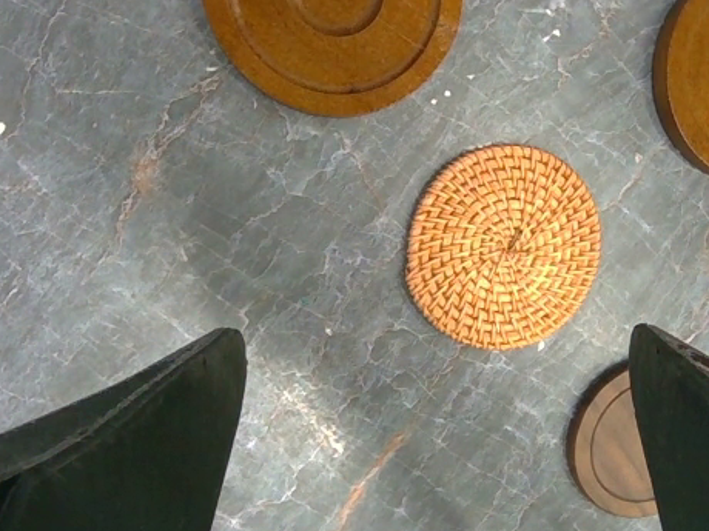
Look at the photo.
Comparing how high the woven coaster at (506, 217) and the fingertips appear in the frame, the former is higher.
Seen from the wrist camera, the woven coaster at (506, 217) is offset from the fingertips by 3.3 cm right.
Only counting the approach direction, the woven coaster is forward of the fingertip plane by 13.4 cm.
